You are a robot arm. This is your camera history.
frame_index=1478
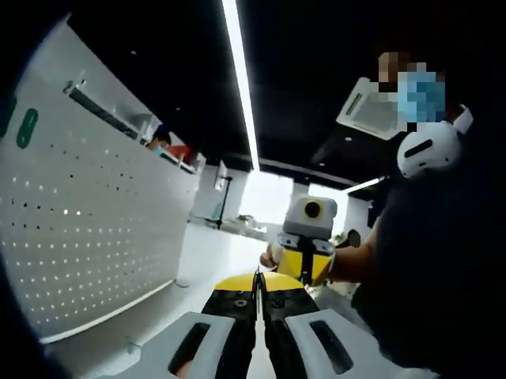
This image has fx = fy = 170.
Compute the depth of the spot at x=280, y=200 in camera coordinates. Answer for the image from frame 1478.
About 5.44 m from the camera.
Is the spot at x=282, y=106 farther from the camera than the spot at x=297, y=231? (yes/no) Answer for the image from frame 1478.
yes
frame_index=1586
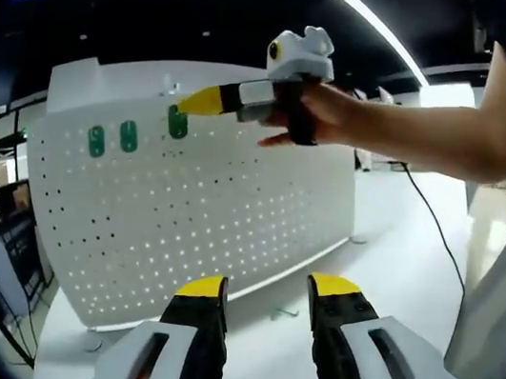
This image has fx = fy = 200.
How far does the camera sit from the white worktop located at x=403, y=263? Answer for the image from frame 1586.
Roughly 0.35 m.
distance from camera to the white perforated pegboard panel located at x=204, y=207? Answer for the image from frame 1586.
The camera is 0.31 m from the white perforated pegboard panel located at x=204, y=207.
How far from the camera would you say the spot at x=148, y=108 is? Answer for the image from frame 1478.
It's about 2.55 m away.
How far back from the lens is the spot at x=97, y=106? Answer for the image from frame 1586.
The camera is 0.21 m from the spot at x=97, y=106.
